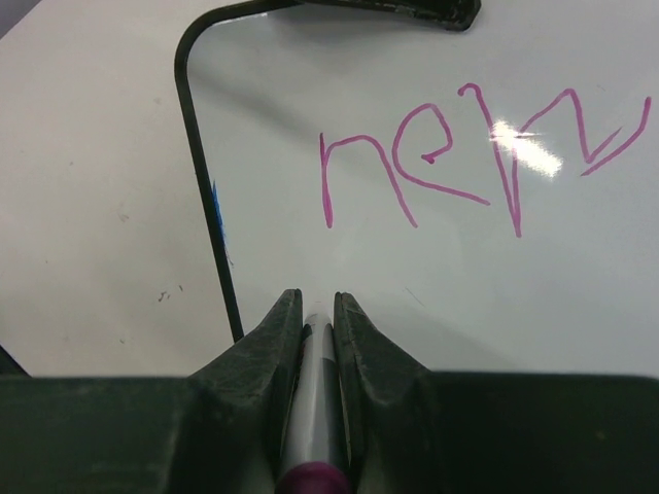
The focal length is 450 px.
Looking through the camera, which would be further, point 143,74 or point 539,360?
point 143,74

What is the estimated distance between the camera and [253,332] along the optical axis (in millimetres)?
104

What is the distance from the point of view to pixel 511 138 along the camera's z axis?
182 mm

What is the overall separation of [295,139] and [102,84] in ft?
1.084

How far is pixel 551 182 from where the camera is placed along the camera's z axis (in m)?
0.184

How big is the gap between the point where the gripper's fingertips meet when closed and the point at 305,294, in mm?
58

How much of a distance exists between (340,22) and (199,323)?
0.765 ft

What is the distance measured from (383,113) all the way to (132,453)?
6.88 inches

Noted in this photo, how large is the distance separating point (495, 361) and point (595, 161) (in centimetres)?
9.5

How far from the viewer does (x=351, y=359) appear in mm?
88

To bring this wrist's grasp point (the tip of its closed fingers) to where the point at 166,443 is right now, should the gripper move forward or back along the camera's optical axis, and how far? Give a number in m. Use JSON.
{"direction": "back", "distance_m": 0.118}

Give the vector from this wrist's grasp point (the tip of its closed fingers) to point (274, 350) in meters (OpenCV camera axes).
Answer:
(-0.007, 0.003, -0.057)

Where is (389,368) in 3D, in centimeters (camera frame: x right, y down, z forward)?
(1.1, 2.2, 8.2)

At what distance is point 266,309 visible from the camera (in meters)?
0.210

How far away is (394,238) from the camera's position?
196mm

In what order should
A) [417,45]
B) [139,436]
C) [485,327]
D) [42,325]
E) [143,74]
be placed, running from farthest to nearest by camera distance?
1. [143,74]
2. [42,325]
3. [485,327]
4. [417,45]
5. [139,436]

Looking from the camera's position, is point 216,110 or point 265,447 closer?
point 265,447

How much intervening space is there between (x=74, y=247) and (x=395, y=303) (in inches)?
11.66

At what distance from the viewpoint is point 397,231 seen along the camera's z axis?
19.5 cm

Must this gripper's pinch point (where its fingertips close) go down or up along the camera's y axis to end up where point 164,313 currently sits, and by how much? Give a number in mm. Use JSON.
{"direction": "down", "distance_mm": 32}

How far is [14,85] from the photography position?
446 millimetres

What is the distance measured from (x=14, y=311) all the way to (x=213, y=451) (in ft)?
1.313

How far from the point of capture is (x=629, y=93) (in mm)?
174

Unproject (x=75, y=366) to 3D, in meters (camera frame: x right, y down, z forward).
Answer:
(-0.192, 0.091, 0.335)

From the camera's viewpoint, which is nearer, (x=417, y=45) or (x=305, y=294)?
(x=417, y=45)

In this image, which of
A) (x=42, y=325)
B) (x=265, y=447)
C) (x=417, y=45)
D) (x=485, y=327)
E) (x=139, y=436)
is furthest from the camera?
(x=42, y=325)

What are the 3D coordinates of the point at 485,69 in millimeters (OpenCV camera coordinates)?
(62, -71, 178)
